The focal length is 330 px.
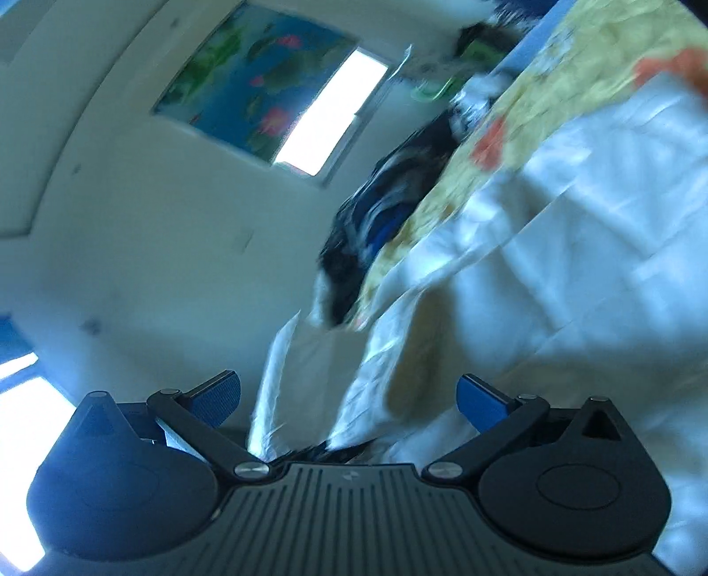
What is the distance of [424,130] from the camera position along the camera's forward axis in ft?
2.67

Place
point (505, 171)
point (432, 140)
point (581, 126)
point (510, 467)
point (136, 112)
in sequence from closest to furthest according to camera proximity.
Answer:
1. point (510, 467)
2. point (581, 126)
3. point (505, 171)
4. point (432, 140)
5. point (136, 112)

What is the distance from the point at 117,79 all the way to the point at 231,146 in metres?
1.25

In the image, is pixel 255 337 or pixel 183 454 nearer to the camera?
pixel 183 454

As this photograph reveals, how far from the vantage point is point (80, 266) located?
1933mm

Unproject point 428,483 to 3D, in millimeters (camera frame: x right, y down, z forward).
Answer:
(15, 35, 54)

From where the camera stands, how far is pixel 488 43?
155.7 cm

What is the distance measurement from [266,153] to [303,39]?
0.99 m

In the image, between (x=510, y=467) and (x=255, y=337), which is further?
(x=255, y=337)

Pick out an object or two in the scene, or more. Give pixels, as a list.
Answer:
- white garment [554,265]

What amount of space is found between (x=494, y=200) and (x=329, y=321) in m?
0.83

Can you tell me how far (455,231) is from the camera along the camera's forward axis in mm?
270

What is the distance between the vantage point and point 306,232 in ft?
6.83

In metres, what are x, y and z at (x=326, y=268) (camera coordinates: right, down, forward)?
(-0.075, -0.092, 1.077)

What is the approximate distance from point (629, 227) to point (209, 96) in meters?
2.56

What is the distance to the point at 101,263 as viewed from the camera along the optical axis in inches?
77.12

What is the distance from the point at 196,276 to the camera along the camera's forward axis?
205.3 cm

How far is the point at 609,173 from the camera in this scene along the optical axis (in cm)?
13.4
